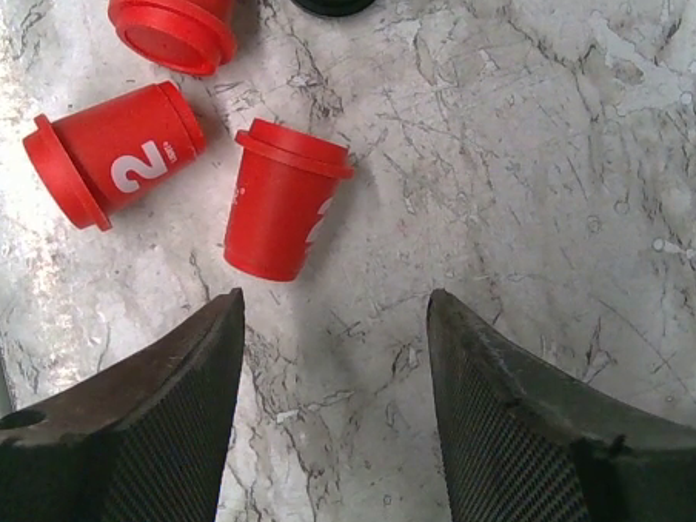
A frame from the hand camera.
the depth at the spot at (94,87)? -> Approximately 0.187 m.
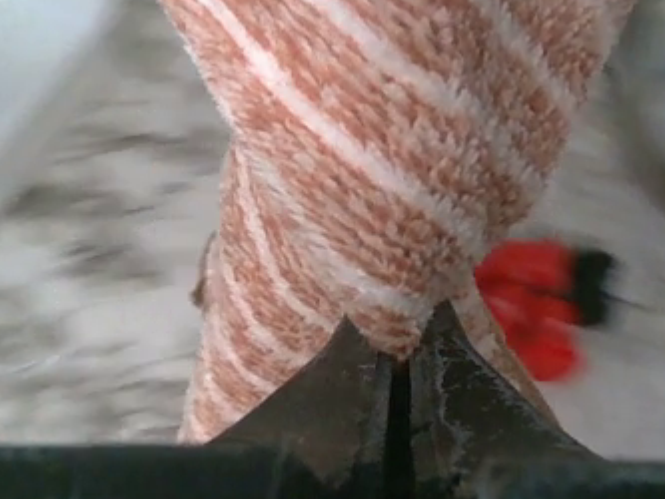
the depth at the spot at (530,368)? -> Approximately 0.443 m.
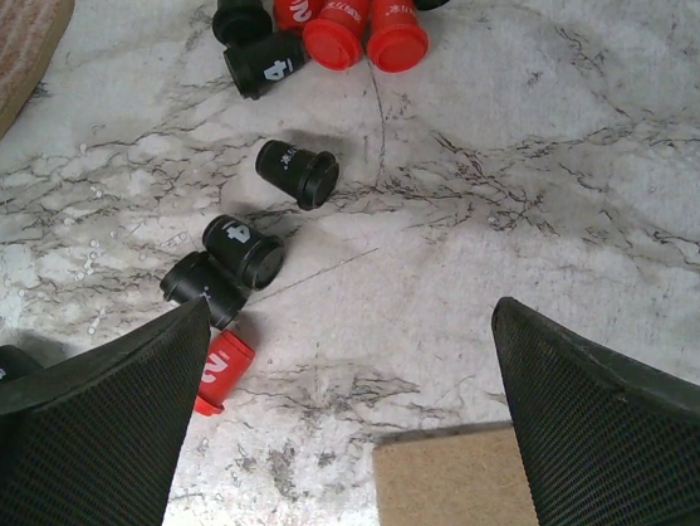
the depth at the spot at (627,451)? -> Approximately 0.076 m.
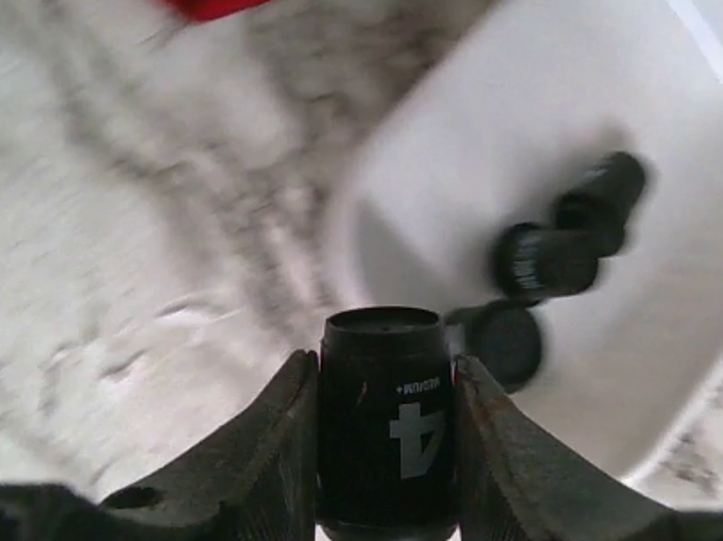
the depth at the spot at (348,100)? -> Approximately 0.281 m.
